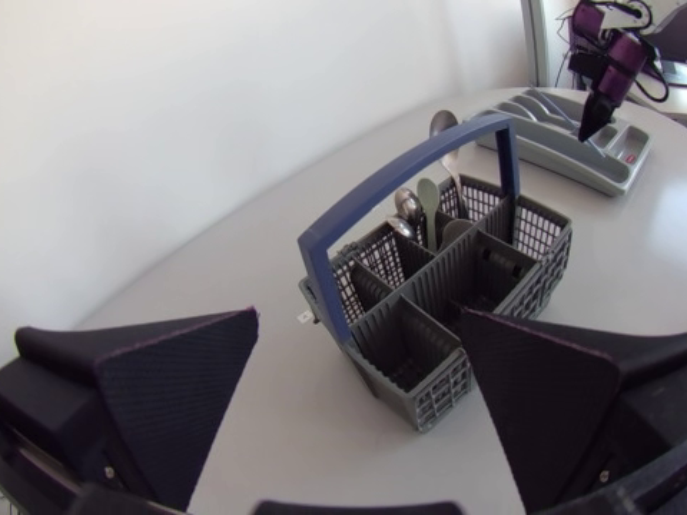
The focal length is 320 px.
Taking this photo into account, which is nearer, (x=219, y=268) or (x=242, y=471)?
(x=242, y=471)

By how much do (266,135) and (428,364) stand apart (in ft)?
1.935

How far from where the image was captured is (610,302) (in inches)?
11.16

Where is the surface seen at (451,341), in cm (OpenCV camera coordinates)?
(7.8, 6.2, 22.3)

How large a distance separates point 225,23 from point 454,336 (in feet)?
2.213

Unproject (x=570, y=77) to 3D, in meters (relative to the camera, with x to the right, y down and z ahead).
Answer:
(1.104, -0.856, 1.112)

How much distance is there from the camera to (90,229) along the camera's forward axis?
0.524 metres

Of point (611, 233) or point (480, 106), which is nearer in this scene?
point (611, 233)

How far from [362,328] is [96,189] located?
23.48 inches

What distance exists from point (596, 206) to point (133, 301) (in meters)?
0.855

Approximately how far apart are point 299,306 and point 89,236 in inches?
19.38

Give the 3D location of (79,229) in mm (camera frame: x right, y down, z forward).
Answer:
(-549, -45, 507)

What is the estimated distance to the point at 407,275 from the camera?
0.329m

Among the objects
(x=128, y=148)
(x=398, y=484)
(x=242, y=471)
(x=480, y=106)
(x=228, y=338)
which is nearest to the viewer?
(x=228, y=338)

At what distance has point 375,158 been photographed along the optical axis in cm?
67.8

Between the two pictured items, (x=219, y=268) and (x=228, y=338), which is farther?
(x=219, y=268)

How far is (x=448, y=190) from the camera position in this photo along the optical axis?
343 millimetres

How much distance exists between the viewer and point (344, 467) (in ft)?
0.869

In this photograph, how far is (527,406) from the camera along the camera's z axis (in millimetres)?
68

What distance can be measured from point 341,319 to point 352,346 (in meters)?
0.030

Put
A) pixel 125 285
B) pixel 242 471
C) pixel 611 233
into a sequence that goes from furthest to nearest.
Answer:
pixel 125 285 > pixel 611 233 > pixel 242 471

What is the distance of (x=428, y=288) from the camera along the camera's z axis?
0.898ft

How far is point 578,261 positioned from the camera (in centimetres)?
33.9
